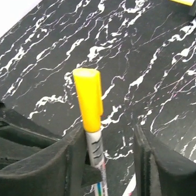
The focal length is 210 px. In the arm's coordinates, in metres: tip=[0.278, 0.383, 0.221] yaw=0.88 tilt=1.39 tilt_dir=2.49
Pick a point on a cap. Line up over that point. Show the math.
Cap: at (88, 100)
Going straight down, the gripper lands at: (109, 128)
Error right in the picture ≈ -0.002 m
Error up in the picture ≈ 0.001 m
Picture right, in the arm's axes = (cos(yaw), sin(yaw)) = (cos(0.88), sin(0.88)) = (0.637, 0.771)
Picture up, in the arm's axes = (-sin(yaw), cos(yaw)) = (-0.771, 0.637)
Move = error right × picture right + error up × picture up = -0.002 × (0.637, 0.771) + 0.001 × (-0.771, 0.637) = (-0.002, -0.001) m
Target = tip + move = (0.278, 0.383) + (-0.002, -0.001) = (0.276, 0.382) m
Distance to move = √((-0.002)² + (-0.001)²) = 0.002 m
Lined up to begin with (within 0.02 m)? 0.002 < 0.02, so yes
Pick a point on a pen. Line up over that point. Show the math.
Pen: at (97, 161)
Going straight down, the gripper lands at: (109, 128)
Error right in the picture ≈ -0.012 m
Error up in the picture ≈ -0.020 m
Picture right, in the arm's axes = (cos(yaw), sin(yaw)) = (cos(0.88), sin(0.88)) = (0.637, 0.771)
Picture up, in the arm's axes = (-sin(yaw), cos(yaw)) = (-0.771, 0.637)
Move = error right × picture right + error up × picture up = -0.012 × (0.637, 0.771) + (-0.020) × (-0.771, 0.637) = (0.008, -0.022) m
Target = tip + move = (0.278, 0.383) + (0.008, -0.022) = (0.286, 0.361) m
Distance to move = √(0.008² + (-0.022)²) = 0.023 m
Lined up to begin with (within 0.02 m)? 0.023 ≥ 0.02, so no
